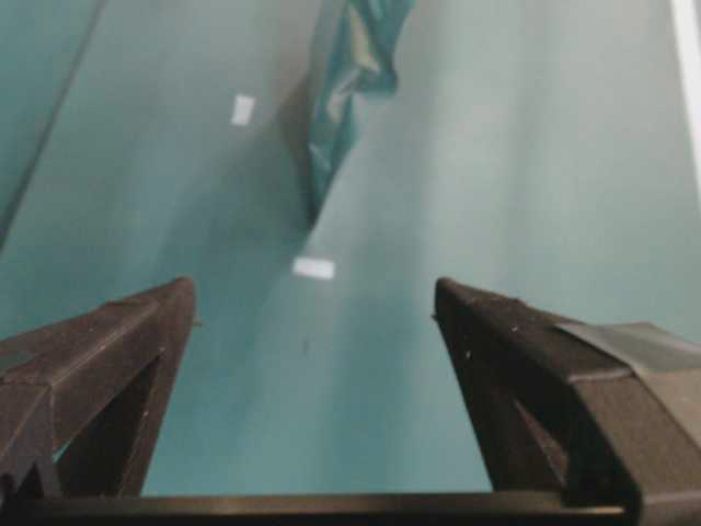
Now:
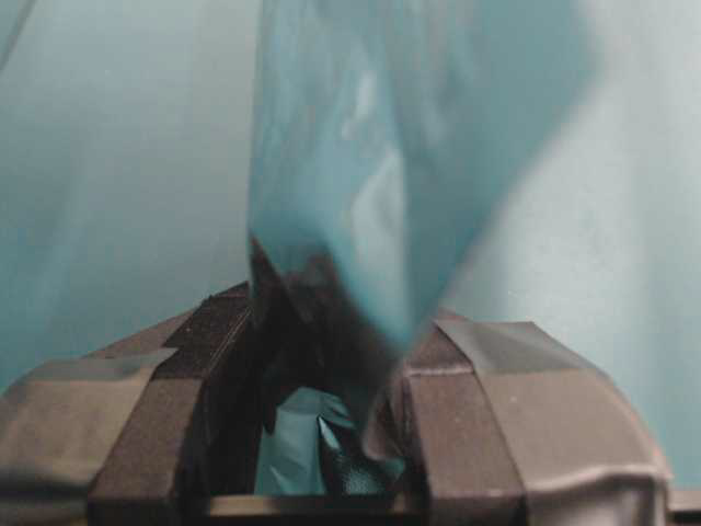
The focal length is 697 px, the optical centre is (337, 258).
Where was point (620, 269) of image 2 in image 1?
[502, 137]
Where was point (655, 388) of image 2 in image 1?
[510, 193]
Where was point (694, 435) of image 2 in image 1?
[526, 217]
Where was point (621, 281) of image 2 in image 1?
[502, 143]
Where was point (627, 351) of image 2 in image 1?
[499, 175]
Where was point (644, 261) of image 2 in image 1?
[516, 135]
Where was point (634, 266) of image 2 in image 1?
[510, 137]
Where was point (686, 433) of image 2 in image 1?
[522, 215]
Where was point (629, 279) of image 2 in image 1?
[506, 143]
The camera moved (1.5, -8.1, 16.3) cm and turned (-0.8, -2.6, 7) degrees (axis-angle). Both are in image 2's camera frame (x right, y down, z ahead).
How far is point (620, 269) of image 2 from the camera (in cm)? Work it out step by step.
In image 1: (502, 137)
Lens distortion: small
Corrected for the turn = (502, 137) rotated by (0.8, 2.6, -7) degrees = (519, 104)
Shift in y = 104 − 269 = -165 px
Pixels from centre = 104 − 258 = -154 px
Depth = (focal length × move down − pixels from centre × move ahead) / shift = (697 × (-8.1) − (-154) × 16.3) / (-165) = (-5645.7 − (-2510.2)) / (-165) = -3135.5 / (-165) = 19.0 cm
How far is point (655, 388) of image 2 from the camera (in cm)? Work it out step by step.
In image 1: (510, 193)
Lens distortion: small
Corrected for the turn = (510, 193) rotated by (0.8, 2.6, -7) degrees = (534, 159)
Shift in y = 159 − 388 = -229 px
Pixels from centre = 159 − 258 = -99 px
Depth = (focal length × move down − pixels from centre × move ahead) / shift = (697 × (-8.1) − (-99) × 16.3) / (-229) = (-5645.7 − (-1613.7)) / (-229) = -4032 / (-229) = 17.6 cm
